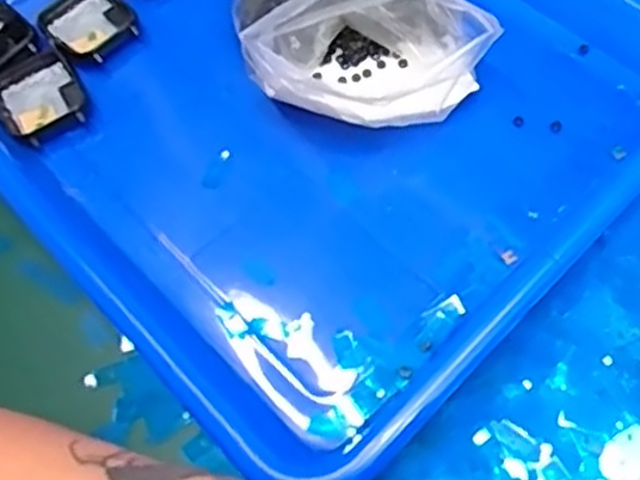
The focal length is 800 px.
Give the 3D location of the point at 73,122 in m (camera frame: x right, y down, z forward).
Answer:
(-0.111, -0.055, 0.387)

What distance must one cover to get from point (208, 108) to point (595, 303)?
7.72 inches

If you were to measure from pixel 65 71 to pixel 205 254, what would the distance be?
4.87 inches

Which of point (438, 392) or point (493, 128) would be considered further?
point (493, 128)

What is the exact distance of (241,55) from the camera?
1.250 ft

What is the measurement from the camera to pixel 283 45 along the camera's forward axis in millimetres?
355

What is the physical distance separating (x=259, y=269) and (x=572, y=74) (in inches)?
6.47

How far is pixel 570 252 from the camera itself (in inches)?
11.25

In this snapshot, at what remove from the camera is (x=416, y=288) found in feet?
1.04

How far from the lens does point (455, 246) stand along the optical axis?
0.32 m

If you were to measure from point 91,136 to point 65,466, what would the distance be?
0.19 metres

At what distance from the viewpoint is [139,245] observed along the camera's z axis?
1.170 ft

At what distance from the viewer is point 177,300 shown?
1.120 ft

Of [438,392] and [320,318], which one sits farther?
[320,318]

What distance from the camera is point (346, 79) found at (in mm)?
364

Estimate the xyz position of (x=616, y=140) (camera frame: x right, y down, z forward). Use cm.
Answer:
(12.7, -4.3, 32.7)

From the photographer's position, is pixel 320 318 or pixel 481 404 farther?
pixel 320 318

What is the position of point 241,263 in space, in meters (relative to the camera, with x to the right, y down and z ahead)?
(-0.031, 0.009, 0.344)

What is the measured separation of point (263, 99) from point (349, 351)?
128 millimetres

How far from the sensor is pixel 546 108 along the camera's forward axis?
0.34 m
